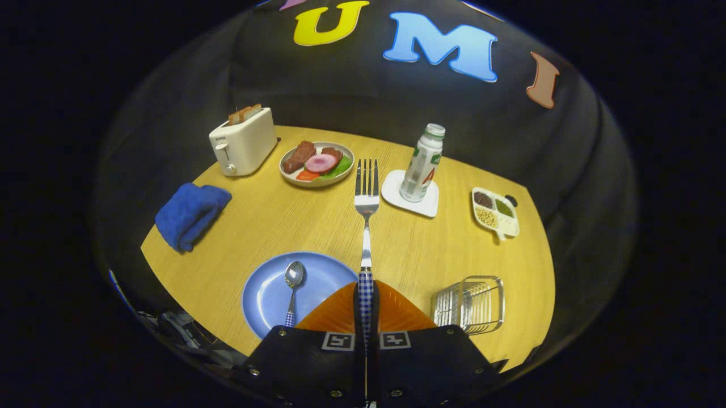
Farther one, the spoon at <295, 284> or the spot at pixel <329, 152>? Probably the spot at pixel <329, 152>.
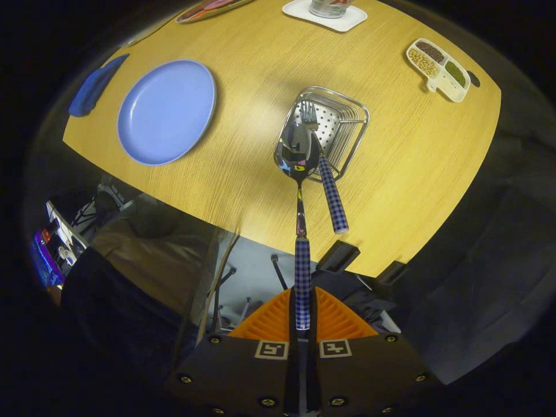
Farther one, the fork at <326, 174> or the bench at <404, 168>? Probably the bench.
